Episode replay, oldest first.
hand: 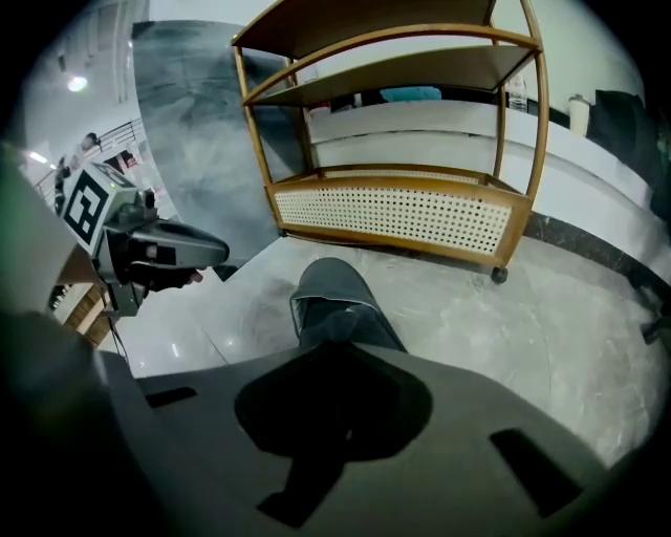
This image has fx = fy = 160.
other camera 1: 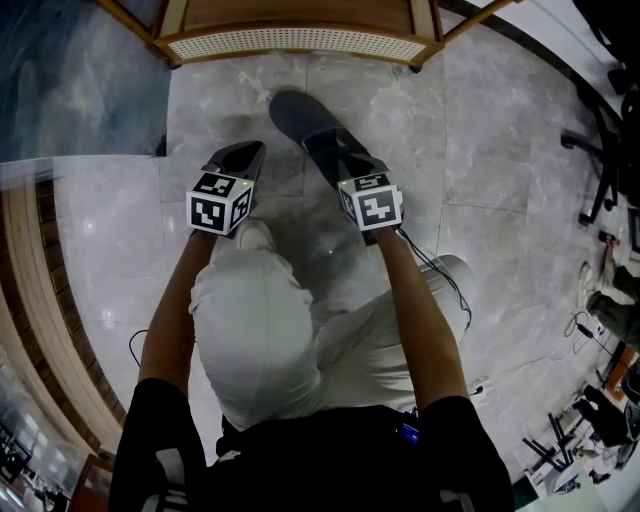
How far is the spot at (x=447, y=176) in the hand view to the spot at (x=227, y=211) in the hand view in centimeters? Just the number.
68.6
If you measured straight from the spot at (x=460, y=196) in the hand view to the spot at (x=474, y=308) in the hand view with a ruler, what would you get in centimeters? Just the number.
20.9
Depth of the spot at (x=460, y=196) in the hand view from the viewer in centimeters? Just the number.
22.5
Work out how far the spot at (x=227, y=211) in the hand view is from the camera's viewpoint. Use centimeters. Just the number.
39.2
